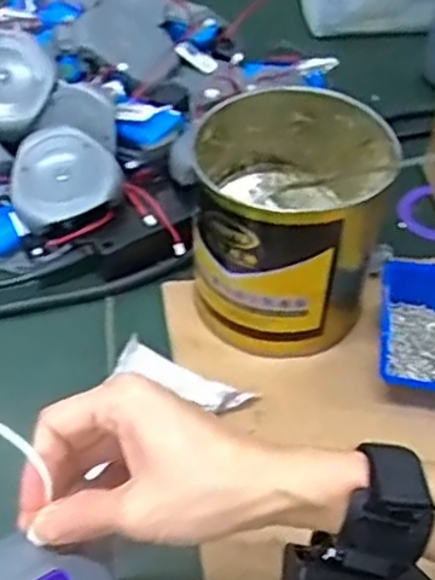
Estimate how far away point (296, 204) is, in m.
0.454
